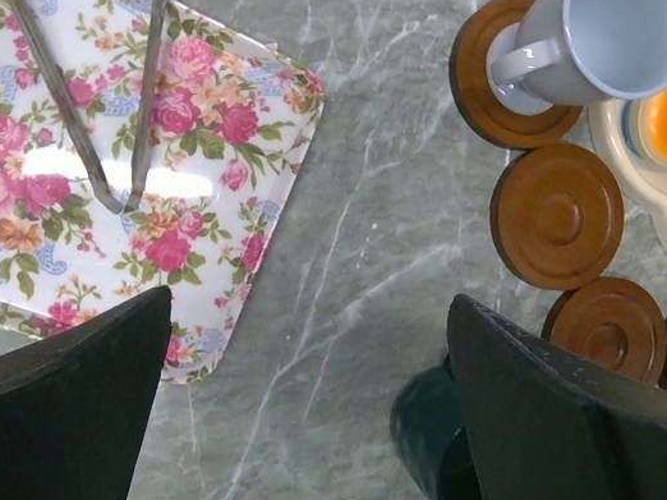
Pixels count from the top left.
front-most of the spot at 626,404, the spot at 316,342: The spot at 626,404.
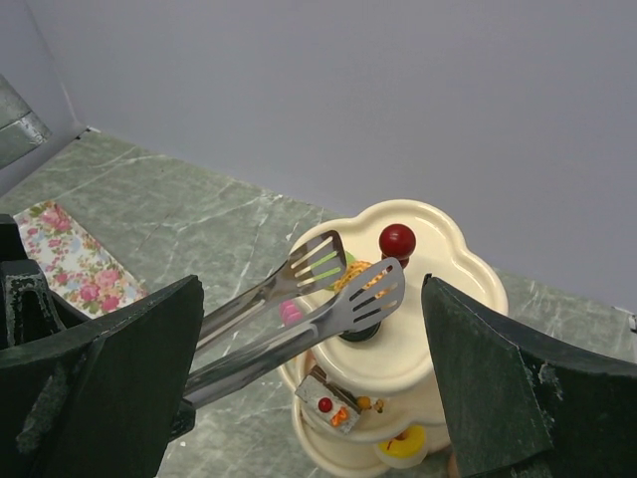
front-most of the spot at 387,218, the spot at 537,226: The spot at 387,218.
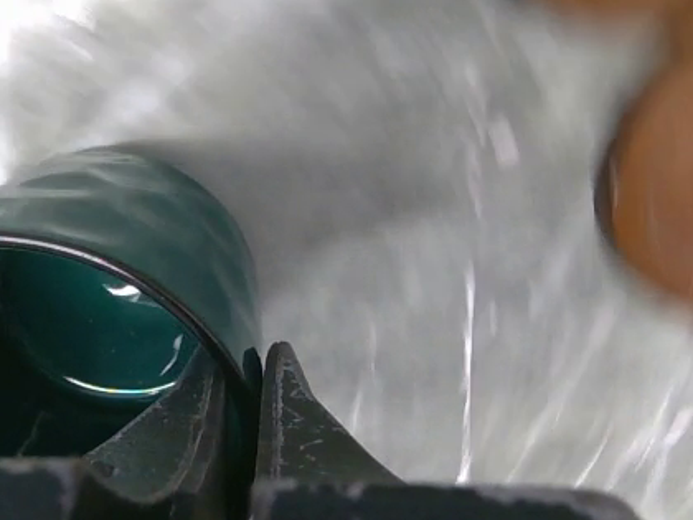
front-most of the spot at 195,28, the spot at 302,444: The spot at 302,444.
